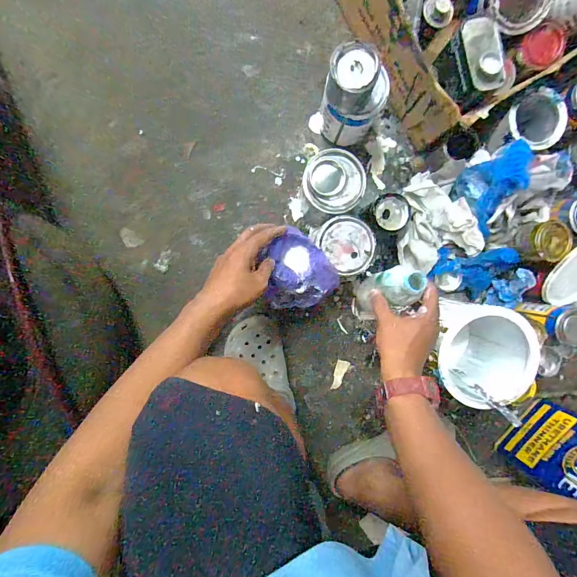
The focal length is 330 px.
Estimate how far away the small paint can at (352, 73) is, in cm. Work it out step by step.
Endpoints: (366, 44), (342, 113)
Actual span ~ 11.4 cm
Span in the image = sqrt((366 - 342)**2 + (113 - 44)**2) = 73 px
Distance from the camera = focal length * actual span / span in the image = 330 * 11.4 / 73 = 51.5 cm
